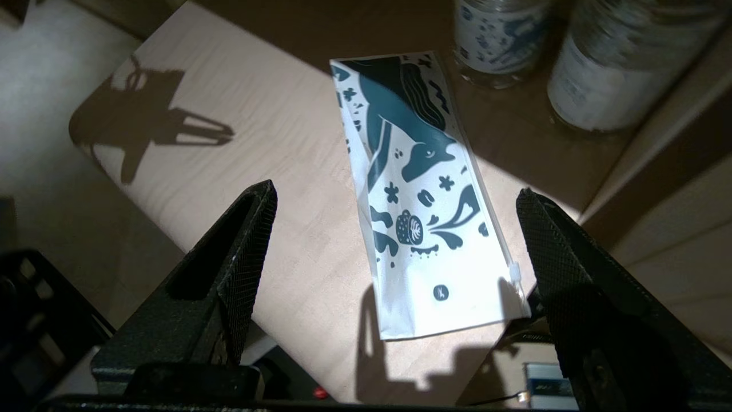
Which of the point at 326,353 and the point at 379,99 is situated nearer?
the point at 326,353

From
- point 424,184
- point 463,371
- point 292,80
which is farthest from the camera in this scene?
point 292,80

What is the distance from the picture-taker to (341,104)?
1.063ft

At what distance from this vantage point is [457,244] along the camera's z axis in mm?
255

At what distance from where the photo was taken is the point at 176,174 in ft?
1.17

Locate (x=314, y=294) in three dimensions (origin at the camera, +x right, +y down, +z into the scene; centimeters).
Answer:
(-3.9, 6.5, 27.3)

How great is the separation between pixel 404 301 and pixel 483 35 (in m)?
0.19

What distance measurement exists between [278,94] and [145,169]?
0.510 feet

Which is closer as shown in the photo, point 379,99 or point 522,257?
point 522,257

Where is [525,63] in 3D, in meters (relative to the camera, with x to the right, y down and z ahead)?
(0.119, -0.108, 0.275)

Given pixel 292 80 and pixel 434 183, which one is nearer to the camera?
pixel 434 183

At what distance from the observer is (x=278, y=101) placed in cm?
35.9

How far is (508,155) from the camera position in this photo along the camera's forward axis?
0.886ft

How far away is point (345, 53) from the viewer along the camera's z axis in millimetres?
362

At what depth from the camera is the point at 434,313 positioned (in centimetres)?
24.1

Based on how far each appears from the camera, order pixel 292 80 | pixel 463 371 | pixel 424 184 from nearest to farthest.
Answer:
pixel 463 371 → pixel 424 184 → pixel 292 80

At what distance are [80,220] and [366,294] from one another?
1.60 meters

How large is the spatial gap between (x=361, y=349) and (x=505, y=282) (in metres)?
0.10

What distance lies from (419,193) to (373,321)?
0.10 m

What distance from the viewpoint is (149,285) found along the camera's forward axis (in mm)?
1250

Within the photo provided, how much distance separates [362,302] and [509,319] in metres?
0.10

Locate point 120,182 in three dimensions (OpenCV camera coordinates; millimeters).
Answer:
(-252, -24, 374)

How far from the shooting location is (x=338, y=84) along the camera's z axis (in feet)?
1.08
